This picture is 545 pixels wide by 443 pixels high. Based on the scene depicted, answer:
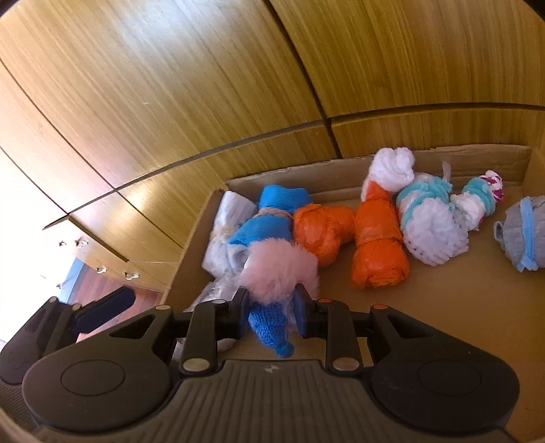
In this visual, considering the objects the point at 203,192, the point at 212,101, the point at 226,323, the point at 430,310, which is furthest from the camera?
the point at 203,192

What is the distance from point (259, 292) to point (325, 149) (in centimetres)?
12.5

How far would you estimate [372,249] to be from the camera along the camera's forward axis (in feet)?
0.465

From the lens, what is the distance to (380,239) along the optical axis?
5.61 inches

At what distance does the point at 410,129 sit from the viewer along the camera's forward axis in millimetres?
145

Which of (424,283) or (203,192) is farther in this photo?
(203,192)

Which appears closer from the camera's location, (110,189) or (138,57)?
(138,57)

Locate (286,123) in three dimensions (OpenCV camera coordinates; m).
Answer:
(0.015, -0.080, 0.174)

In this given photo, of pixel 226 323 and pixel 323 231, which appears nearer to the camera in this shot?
pixel 226 323

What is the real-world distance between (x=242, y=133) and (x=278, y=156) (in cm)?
3.6

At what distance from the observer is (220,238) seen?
197 mm

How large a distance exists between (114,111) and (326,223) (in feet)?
0.749

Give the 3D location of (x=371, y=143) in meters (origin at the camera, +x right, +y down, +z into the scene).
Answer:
(0.079, -0.065, 0.166)

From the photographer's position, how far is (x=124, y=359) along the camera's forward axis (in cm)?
5.1

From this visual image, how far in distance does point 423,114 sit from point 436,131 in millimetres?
17

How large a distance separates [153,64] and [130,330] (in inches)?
7.39

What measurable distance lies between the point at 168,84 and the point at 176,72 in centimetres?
1.5

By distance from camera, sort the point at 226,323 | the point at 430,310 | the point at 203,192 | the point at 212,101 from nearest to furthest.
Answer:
the point at 226,323 < the point at 430,310 < the point at 212,101 < the point at 203,192

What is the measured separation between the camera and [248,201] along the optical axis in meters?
0.214

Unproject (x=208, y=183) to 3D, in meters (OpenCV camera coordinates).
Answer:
(-0.062, -0.050, 0.260)

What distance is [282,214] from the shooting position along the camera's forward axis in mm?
181

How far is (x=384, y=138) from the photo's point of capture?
6.27 inches

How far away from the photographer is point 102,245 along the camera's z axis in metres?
0.563
